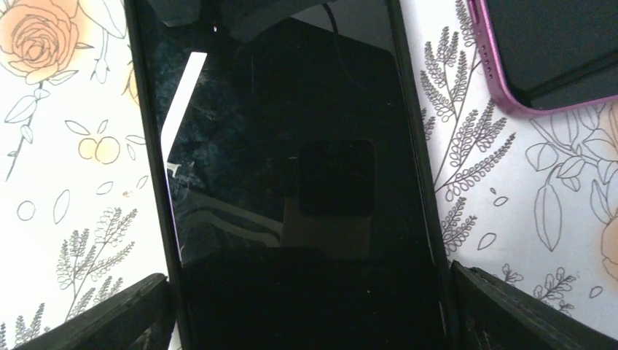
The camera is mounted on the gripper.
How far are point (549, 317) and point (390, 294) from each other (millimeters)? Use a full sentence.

A string stretched from point (549, 317) to point (390, 294) would measure 41 mm.

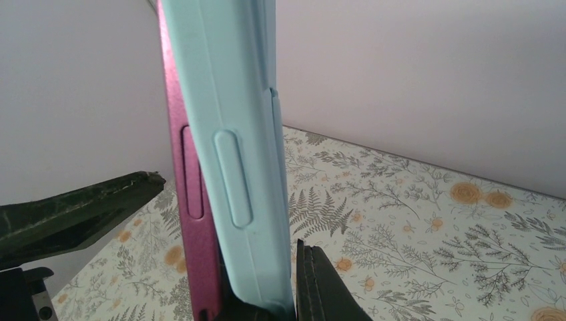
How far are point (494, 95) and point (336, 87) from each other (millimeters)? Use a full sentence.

A string stretched from point (494, 95) to point (336, 87) would measure 234 mm.

